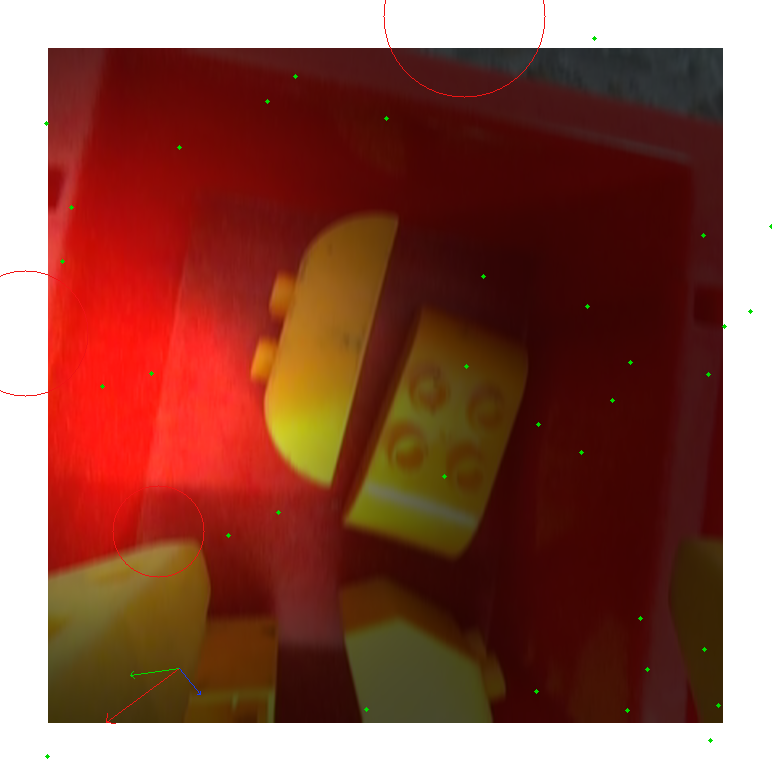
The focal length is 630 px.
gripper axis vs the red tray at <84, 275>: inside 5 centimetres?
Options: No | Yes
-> No
